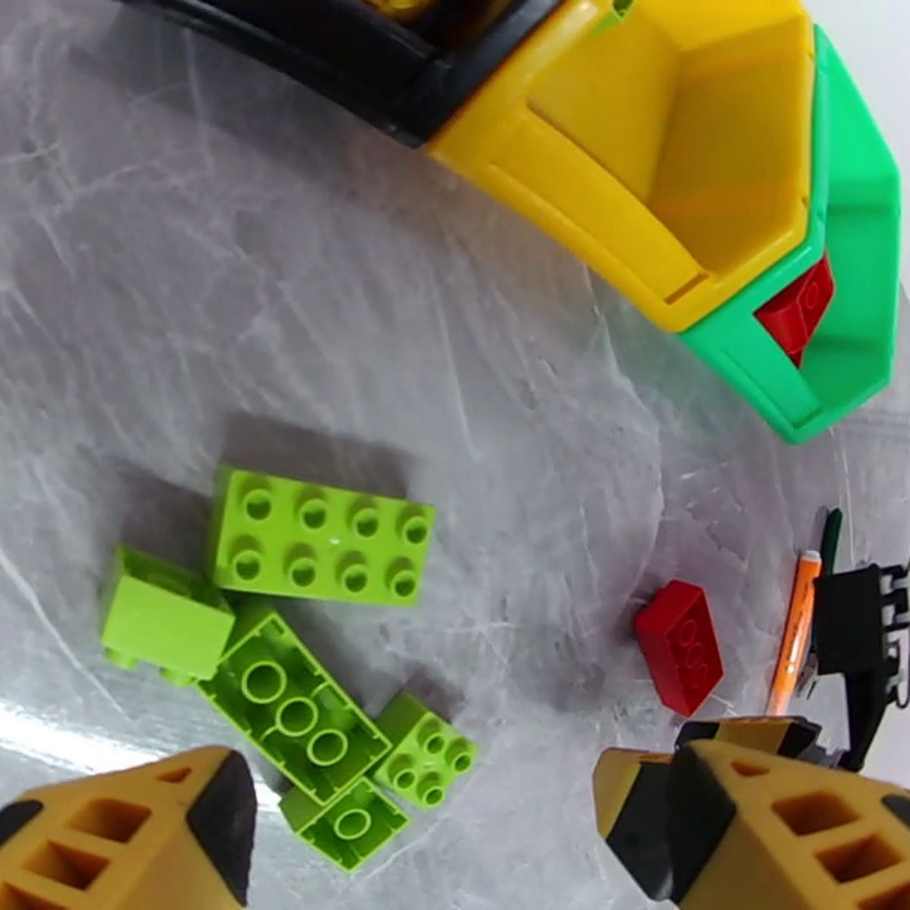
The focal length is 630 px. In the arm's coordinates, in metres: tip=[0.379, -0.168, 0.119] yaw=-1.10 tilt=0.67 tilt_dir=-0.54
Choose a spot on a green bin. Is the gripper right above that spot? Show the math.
Green bin: at (847, 286)
Going straight down, the gripper lands at: (286, 605)
Offset right in the image ≈ 0.288 m
Offset up in the image ≈ 0.118 m
Image right, in the arm's axes = (cos(yaw), sin(yaw)) = (cos(-1.10), sin(-1.10)) = (0.454, -0.891)
Image up, in the arm's axes = (-sin(yaw), cos(yaw)) = (0.891, 0.454)
Move = offset right × image right + offset up × image up = 0.288 × (0.454, -0.891) + 0.118 × (0.891, 0.454) = (0.236, -0.203) m
Target = tip + move = (0.379, -0.168) + (0.236, -0.203) = (0.615, -0.371) m
Length of the move = √(0.236² + (-0.203)²) = 0.311 m
Lined up (within 0.02 m)? 0.311 ≥ 0.02, so no
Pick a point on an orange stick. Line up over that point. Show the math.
Orange stick: at (791, 627)
Going straight down, the gripper lands at: (286, 605)
Offset right in the image ≈ 0.333 m
Offset up in the image ≈ -0.099 m
Image right, in the arm's axes = (cos(yaw), sin(yaw)) = (cos(-1.10), sin(-1.10)) = (0.454, -0.891)
Image up, in the arm's axes = (-sin(yaw), cos(yaw)) = (0.891, 0.454)
Move = offset right × image right + offset up × image up = 0.333 × (0.454, -0.891) + (-0.099) × (0.891, 0.454) = (0.063, -0.342) m
Target = tip + move = (0.379, -0.168) + (0.063, -0.342) = (0.442, -0.510) m
Length of the move = √(0.063² + (-0.342)²) = 0.348 m
Already lined up (within 0.02 m)? 0.348 ≥ 0.02, so no
